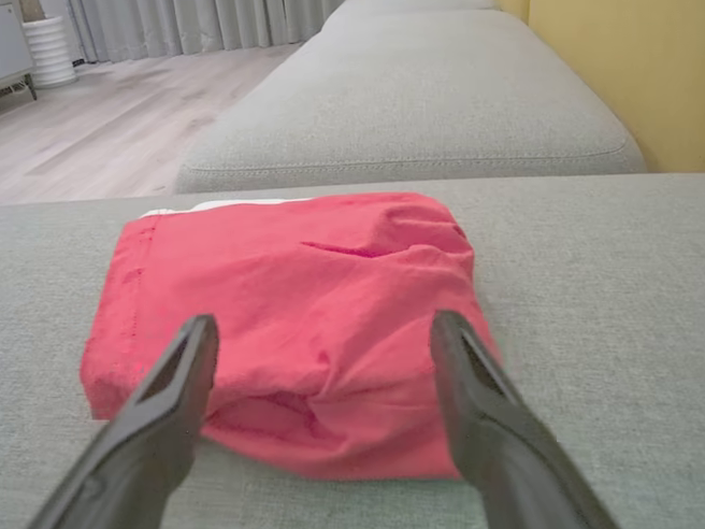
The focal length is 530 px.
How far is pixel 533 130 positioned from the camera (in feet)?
1.950

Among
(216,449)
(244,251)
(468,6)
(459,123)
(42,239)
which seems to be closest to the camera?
(216,449)

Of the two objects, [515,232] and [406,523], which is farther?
[515,232]

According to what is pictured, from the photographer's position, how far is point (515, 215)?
0.353 meters

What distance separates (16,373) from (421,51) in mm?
847

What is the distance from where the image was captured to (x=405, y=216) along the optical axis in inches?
9.80

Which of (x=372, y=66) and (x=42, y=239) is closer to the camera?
(x=42, y=239)

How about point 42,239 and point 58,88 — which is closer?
point 42,239

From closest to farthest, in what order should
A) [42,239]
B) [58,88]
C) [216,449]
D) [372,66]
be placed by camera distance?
1. [216,449]
2. [42,239]
3. [372,66]
4. [58,88]

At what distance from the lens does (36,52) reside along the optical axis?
9.573 feet

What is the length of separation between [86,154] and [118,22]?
7.302 ft

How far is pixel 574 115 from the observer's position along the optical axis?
2.052 feet

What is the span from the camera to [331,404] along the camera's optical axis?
0.173 metres

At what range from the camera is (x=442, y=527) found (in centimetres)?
16.9

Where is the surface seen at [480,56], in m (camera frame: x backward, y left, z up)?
(-0.872, -0.203, 0.332)

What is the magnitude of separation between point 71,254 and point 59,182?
1.496 metres

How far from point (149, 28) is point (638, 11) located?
3591 millimetres

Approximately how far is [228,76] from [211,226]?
108.58 inches

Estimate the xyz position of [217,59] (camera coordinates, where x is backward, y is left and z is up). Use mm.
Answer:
(-3299, 845, 1278)

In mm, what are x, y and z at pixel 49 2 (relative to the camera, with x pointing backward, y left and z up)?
(-3365, 1981, 1719)

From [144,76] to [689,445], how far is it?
130.83 inches

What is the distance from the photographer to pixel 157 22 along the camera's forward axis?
3554mm

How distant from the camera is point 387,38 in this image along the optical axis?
3.532 feet
